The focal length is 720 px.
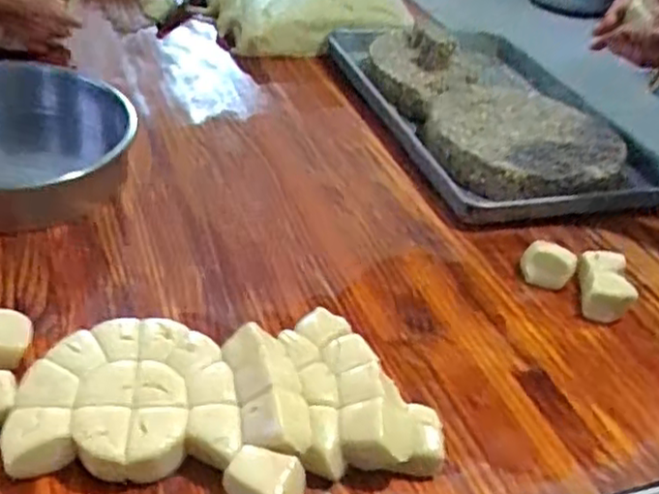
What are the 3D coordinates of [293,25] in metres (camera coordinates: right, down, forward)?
(-0.071, -0.436, 1.439)

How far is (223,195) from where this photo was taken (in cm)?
100.0

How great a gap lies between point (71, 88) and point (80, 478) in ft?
2.017

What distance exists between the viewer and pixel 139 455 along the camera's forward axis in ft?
2.010

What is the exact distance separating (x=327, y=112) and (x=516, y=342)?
55.4 centimetres

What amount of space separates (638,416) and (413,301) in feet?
0.907

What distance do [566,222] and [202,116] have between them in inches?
24.11

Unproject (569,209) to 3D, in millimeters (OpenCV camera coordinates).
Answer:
(349, -54, 1076)

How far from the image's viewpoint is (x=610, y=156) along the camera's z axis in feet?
3.819

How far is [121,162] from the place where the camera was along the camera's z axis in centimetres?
100.7

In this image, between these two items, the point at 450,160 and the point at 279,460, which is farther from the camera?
the point at 450,160

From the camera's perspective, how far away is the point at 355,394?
2.270 ft

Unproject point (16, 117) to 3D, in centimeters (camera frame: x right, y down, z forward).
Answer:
(-46.2, -19.1, 105.4)

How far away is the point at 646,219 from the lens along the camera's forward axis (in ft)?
3.910

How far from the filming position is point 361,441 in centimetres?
65.0

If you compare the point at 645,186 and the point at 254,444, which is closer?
the point at 254,444

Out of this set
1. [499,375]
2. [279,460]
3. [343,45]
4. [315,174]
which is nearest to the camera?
[279,460]

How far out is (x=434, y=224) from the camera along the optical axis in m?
1.035

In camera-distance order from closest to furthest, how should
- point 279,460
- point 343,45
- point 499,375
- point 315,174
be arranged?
1. point 279,460
2. point 499,375
3. point 315,174
4. point 343,45

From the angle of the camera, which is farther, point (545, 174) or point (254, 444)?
point (545, 174)

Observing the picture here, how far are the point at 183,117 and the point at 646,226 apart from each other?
2.565ft

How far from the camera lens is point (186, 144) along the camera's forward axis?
106.0 cm

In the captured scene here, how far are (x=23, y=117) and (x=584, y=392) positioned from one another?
85.0cm
